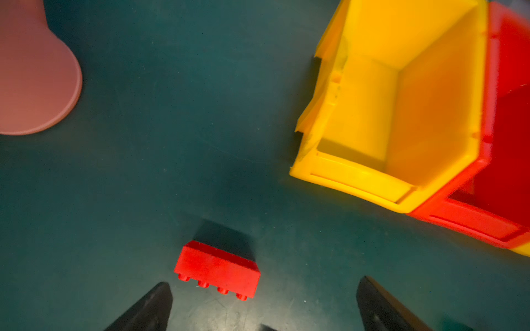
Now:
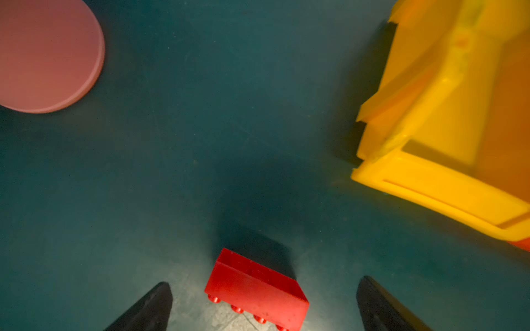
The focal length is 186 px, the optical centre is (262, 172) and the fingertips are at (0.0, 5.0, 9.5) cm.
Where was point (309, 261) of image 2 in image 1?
[265, 245]
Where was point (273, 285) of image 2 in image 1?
[231, 261]
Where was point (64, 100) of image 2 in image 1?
[44, 123]
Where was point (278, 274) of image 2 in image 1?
[238, 257]
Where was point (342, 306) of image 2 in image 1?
[294, 279]
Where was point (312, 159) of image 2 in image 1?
[262, 162]
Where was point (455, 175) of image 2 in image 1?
[358, 166]
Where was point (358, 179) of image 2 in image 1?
[294, 174]
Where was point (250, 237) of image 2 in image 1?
[215, 229]
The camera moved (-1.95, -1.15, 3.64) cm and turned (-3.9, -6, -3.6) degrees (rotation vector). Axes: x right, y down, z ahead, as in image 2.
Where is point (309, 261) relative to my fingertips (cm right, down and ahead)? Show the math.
Same point in image 1: (265, 245)
Lens distortion: small
With the camera's turn undone = (265, 245) rotated by (3.9, 6, 3.6) degrees = (280, 232)
Shift in x = 280 - 309 = -29 px
Pixels from centre = 280 - 262 = 18 px
Depth = (focal length * move right - pixels from centre * move ahead) / shift = (186 * (-1.95) - 18 * 3.64) / (-29) = (-362.7 - 65.52) / (-29) = -428.22 / (-29) = 14.8 cm
Right of the camera: about 3.7 cm
Down from the camera: about 6.6 cm
Offset = (right, down, depth) - fingertips = (3.7, 6.6, 14.8) - (0.0, 5.0, 9.5) = (3.7, 1.6, 5.3) cm
Between the fingers? no
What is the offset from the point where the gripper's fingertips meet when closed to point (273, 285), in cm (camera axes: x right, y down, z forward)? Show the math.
Same point in image 1: (231, 261)
Lens distortion: small
With the camera's turn undone = (231, 261) rotated by (3.9, 6, 3.6) degrees = (246, 243)
Shift in y = 243 - 285 = -42 px
Pixels from centre = 243 - 172 = 71 px
Depth = (focal length * move down - pixels from centre * move ahead) / shift = (186 * (-1.15) - 71 * 3.64) / (-42) = (-213.9 - 258.44) / (-42) = -472.34 / (-42) = 11.2 cm
Right of the camera: about 0.7 cm
Down from the camera: about 6.4 cm
Offset = (right, down, depth) - fingertips = (0.7, 6.4, 11.2) - (0.0, 5.0, 9.5) = (0.7, 1.4, 1.7) cm
Between the fingers? no
